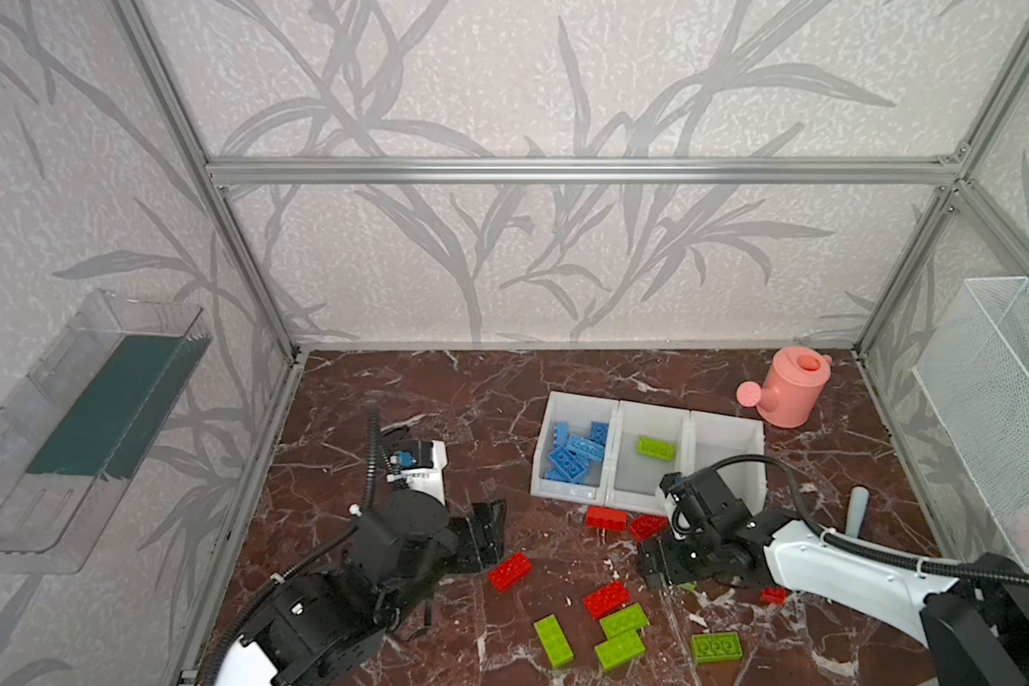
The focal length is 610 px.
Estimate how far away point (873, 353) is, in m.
1.249
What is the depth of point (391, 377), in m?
1.189
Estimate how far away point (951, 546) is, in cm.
100.7
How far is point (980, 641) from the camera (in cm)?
44.2
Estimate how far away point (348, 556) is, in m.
0.513
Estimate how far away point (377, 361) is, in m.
1.220
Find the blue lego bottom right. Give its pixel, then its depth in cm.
(570, 464), 99.5 cm
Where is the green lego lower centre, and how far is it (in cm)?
(622, 647), 83.9 cm
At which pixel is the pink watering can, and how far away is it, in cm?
(789, 396), 104.6 cm
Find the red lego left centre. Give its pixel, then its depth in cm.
(506, 576), 90.5 cm
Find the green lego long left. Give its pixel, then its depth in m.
(550, 632), 0.857 m
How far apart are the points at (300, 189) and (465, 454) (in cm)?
52.0
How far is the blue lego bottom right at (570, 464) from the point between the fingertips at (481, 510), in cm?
30.1
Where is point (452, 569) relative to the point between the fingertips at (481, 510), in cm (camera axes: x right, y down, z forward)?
-1.7, 4.0, -10.7
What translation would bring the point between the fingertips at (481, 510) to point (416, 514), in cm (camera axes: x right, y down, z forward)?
-3.3, -3.3, -20.1
